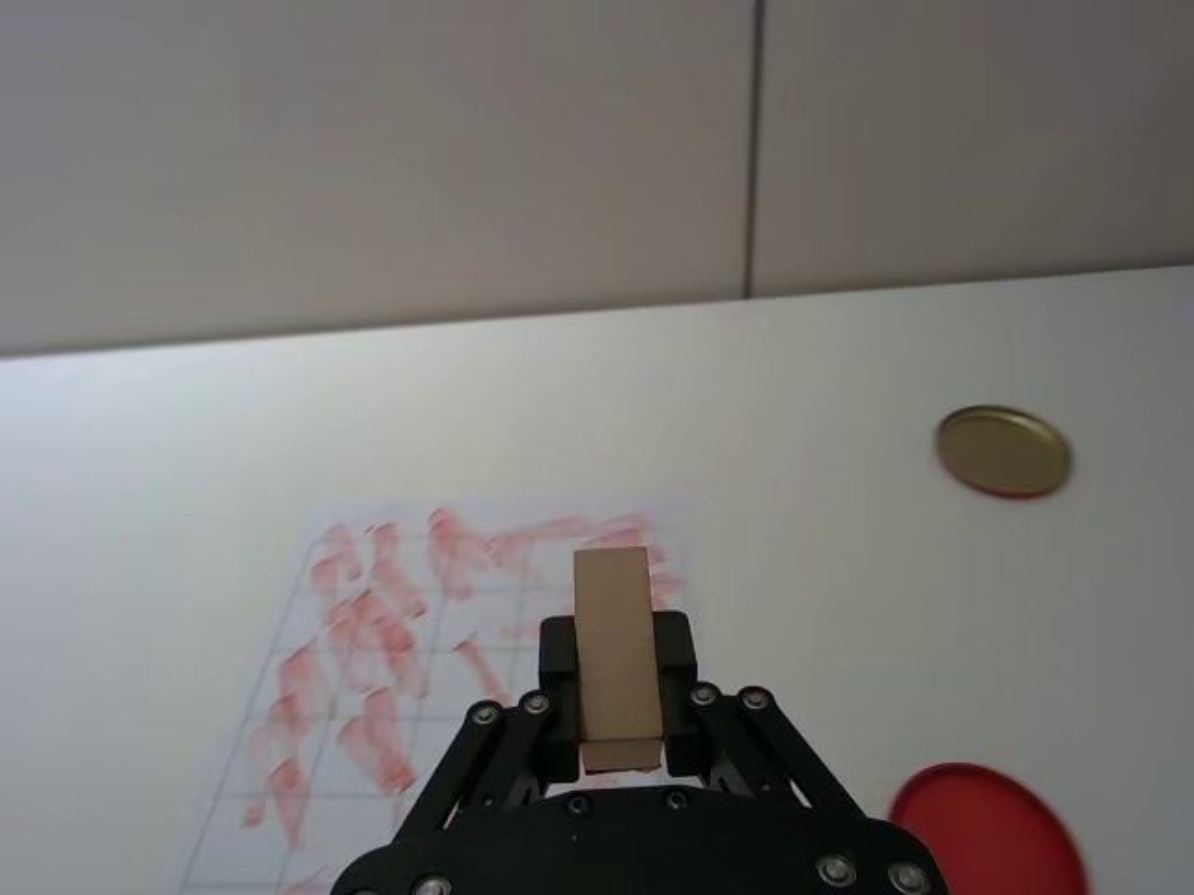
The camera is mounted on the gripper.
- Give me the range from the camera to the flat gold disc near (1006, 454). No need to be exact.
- 38 cm
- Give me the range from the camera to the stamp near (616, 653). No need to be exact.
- 16 cm
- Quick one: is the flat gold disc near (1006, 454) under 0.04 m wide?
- no
